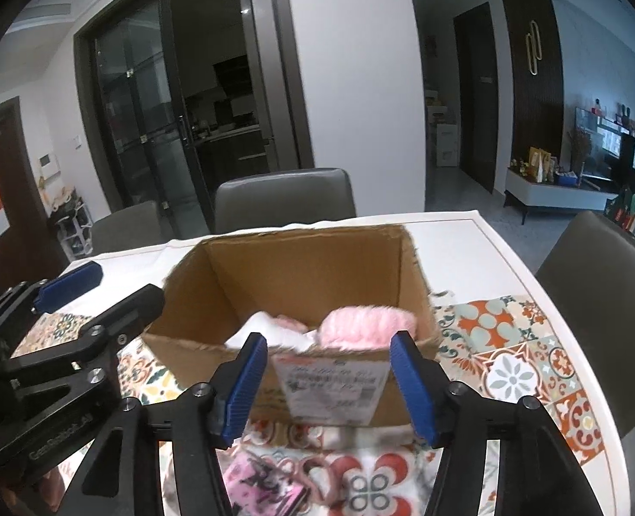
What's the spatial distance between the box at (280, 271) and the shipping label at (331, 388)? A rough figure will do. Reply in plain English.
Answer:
Roughly 157 millimetres in a straight line.
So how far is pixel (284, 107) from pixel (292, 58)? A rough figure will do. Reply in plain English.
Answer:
They're about 292 millimetres apart.
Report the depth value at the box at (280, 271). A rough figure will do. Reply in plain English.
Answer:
Roughly 301 millimetres from the viewpoint.
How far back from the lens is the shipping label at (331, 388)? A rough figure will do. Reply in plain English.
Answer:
I'd estimate 173 millimetres.
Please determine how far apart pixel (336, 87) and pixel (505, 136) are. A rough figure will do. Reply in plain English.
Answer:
Somewhere around 1806 millimetres.
